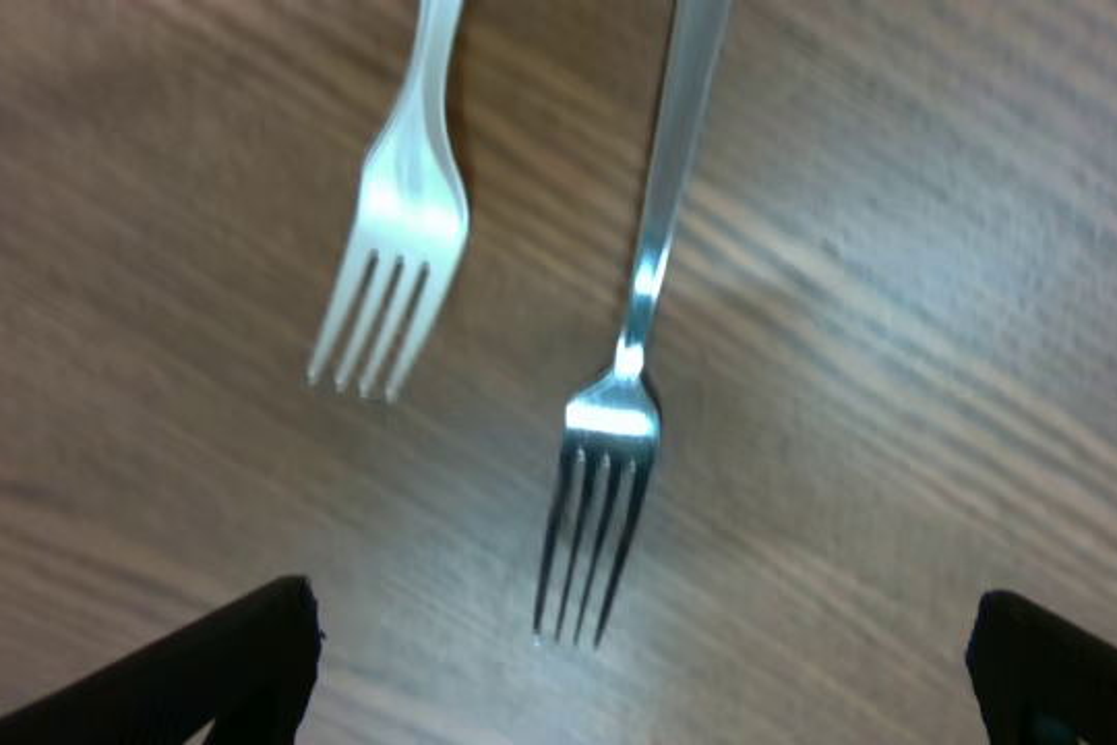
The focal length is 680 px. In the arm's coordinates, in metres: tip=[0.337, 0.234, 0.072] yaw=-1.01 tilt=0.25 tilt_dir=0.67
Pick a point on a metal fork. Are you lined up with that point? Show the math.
Metal fork: at (412, 216)
Going straight down, the gripper lands at: (652, 443)
Offset right in the picture ~ -0.058 m
Offset up in the picture ~ 0.055 m
Picture right, in the arm's axes = (cos(yaw), sin(yaw)) = (cos(-1.01), sin(-1.01)) = (0.532, -0.847)
Picture up, in the arm's axes = (-sin(yaw), cos(yaw)) = (0.847, 0.532)
Move = offset right * picture right + offset up * picture up = -0.058 * (0.532, -0.847) + 0.055 * (0.847, 0.532) = (0.016, 0.078) m
Goal = tip + move = (0.337, 0.234) + (0.016, 0.078) = (0.353, 0.312) m
Distance to move = sqrt(0.016**2 + 0.078**2) = 0.080 m
Lined up (within 0.02 m)? 0.080 >= 0.02, so no
